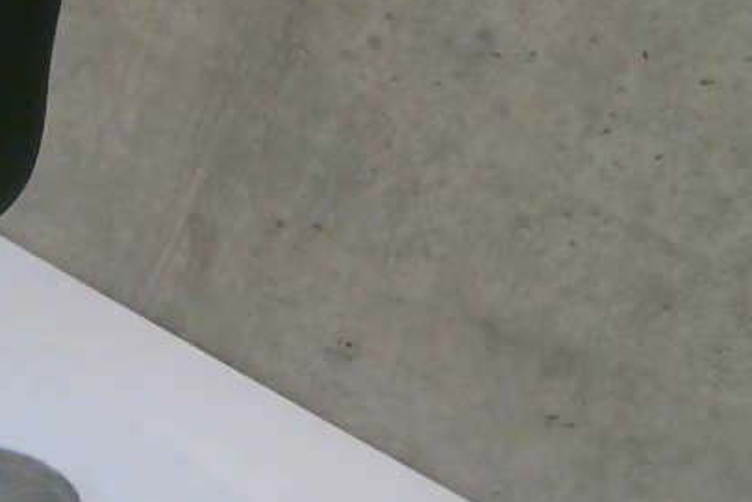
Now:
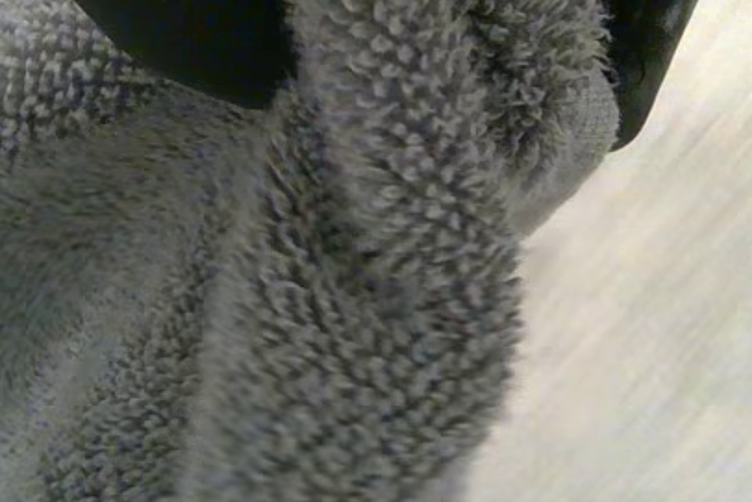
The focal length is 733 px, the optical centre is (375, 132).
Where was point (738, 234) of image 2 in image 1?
[629, 2]
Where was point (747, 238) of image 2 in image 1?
[636, 4]
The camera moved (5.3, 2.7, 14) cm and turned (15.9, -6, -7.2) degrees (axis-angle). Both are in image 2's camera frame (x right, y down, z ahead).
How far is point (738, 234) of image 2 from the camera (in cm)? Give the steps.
Same point in image 1: (629, 2)
Lens distortion: small
Corrected for the turn = (629, 2) rotated by (-15.9, 6, 7.2) degrees = (719, 245)
Shift in x = 719 − 738 = -19 px
Pixels from centre = 719 − 375 = 344 px
Depth = (focal length × move right − pixels from centre × move ahead) ÷ shift = (733 × 5.3 − 344 × 14) ÷ (-19) = (3884.9 − 4816) ÷ (-19) = -931.1 ÷ (-19) = 49.0 cm
